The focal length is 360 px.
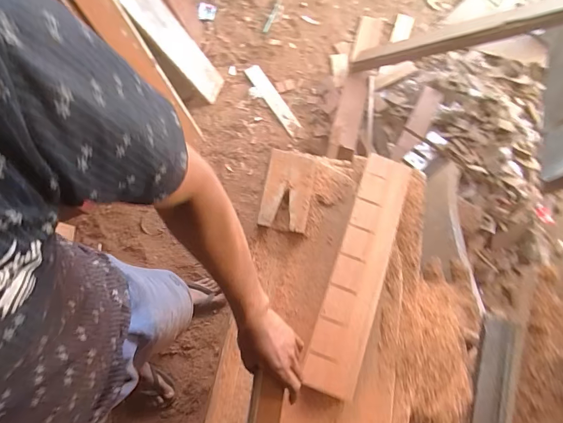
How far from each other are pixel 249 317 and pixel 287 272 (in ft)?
1.11

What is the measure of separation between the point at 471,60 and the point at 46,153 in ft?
7.08

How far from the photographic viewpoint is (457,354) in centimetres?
87.9

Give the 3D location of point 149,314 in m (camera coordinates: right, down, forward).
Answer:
(-0.224, 0.174, 0.597)

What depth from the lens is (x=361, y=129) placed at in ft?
5.46

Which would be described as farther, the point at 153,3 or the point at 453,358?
the point at 153,3

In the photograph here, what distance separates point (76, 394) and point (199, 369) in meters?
1.04

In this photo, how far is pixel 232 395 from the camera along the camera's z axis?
74.3 cm

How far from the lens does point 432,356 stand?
841 mm

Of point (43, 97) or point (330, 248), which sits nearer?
point (43, 97)

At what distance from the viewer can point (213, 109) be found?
1.67 m

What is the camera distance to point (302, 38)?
1.86 meters

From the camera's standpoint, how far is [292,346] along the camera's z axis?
557 millimetres

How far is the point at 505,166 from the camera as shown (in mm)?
1639

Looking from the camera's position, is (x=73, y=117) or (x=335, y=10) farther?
(x=335, y=10)

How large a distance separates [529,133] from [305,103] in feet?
3.62

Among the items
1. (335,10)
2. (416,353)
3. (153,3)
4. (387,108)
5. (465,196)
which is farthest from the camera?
(335,10)

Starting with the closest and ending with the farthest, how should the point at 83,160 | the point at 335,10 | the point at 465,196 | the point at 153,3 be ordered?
1. the point at 83,160
2. the point at 153,3
3. the point at 465,196
4. the point at 335,10

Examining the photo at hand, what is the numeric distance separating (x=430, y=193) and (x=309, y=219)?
29.96 inches

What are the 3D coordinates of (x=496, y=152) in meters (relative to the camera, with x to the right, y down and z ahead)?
(0.987, -0.271, 1.650)

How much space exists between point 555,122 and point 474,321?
0.99 meters

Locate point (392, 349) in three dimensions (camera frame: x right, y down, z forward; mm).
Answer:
(248, 309, 802)

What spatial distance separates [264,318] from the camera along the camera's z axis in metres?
0.53
